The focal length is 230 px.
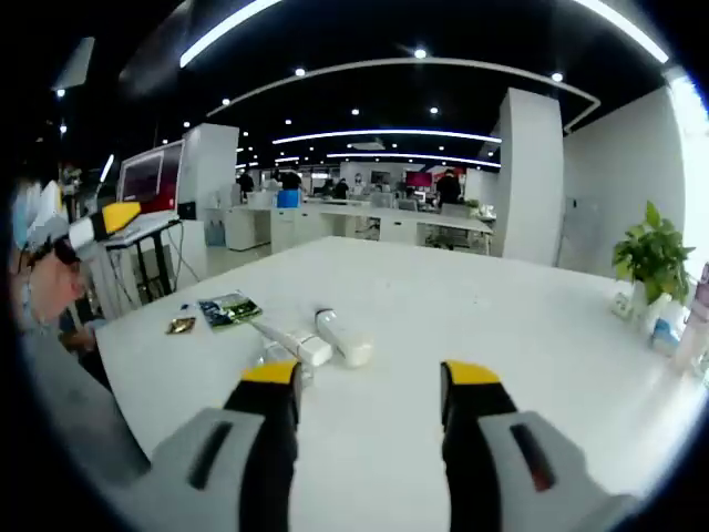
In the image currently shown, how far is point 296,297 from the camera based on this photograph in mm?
506

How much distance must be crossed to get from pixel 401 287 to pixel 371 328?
0.749ft

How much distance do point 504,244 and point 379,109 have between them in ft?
10.895

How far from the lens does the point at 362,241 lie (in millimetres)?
1118

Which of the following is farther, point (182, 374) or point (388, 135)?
point (388, 135)

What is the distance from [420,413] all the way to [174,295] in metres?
0.562

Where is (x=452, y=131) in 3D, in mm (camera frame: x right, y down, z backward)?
(1801, -2703, -4101)

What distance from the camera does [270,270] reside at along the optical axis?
2.086 ft

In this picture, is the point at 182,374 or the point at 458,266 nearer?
the point at 182,374

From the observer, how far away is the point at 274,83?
8.664ft

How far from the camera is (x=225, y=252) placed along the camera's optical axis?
10.358 feet

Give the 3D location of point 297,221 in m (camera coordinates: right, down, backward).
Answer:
(-0.899, -0.509, -2.904)

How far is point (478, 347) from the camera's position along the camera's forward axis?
38.1 centimetres

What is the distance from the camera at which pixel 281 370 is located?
95 millimetres

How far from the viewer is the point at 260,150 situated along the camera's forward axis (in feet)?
16.815

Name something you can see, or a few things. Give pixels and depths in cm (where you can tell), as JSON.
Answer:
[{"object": "white tube", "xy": [343, 337], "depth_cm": 33.2}, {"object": "white table", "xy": [465, 321], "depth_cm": 47.1}, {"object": "plant", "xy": [654, 255]}]

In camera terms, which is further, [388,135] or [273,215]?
[388,135]

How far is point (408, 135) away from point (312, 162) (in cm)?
233.7
